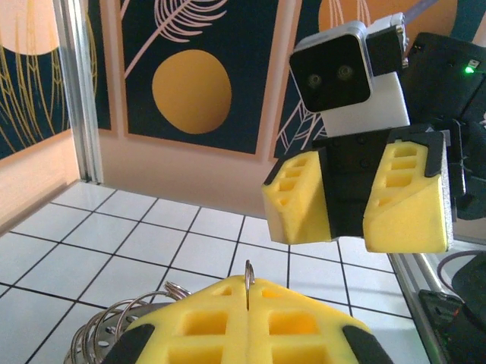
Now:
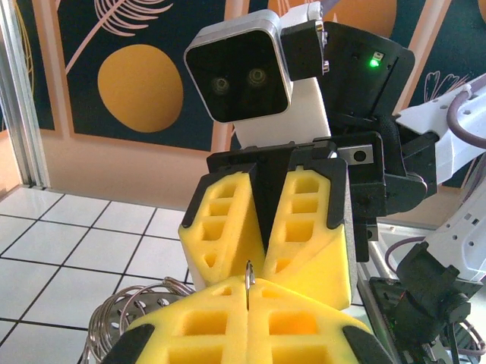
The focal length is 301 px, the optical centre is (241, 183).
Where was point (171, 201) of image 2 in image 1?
[216, 201]
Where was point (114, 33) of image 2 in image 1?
[170, 40]
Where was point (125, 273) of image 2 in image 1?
[171, 266]
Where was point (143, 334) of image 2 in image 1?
on the gripper
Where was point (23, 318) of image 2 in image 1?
[80, 299]
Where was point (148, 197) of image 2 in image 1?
[193, 196]
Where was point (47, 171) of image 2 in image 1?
[102, 168]
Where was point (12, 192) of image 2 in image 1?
[71, 186]
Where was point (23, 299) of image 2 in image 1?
[80, 282]
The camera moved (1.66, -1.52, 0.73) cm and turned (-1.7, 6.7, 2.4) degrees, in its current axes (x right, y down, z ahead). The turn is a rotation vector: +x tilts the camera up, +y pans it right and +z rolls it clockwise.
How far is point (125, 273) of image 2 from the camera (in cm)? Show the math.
Same point in image 1: (171, 266)
Lens distortion: small
With the camera's turn undone = (171, 266) rotated by (1.7, -6.7, -2.4) degrees = (137, 263)
Parallax in x = 137 - 125 = 12 px
Pixels from centre = 137 - 241 = -104 px
Depth = (focal length * move right - pixels from centre * move ahead) / parallax = (301 * 1.66 - (-104) * 0.73) / 12 = (499.66 - (-75.92)) / 12 = 575.58 / 12 = 48.0 cm
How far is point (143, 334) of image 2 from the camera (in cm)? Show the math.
Same point in image 1: it moves with the camera, so can't triangulate
Depth: about 6.1 cm
